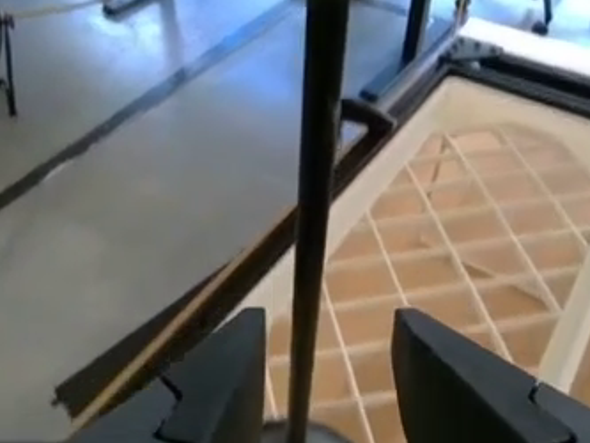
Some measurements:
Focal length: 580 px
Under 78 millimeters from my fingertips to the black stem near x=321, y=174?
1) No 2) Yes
2
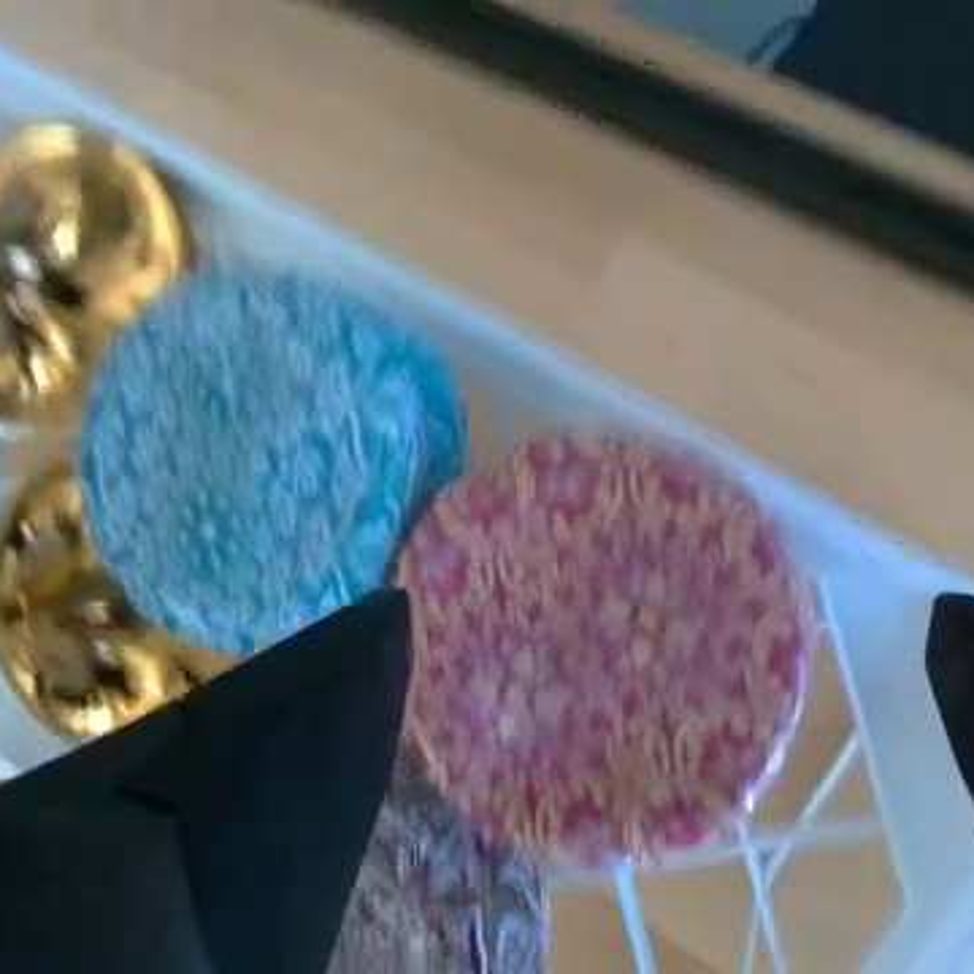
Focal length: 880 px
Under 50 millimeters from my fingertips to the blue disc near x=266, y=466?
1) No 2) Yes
1
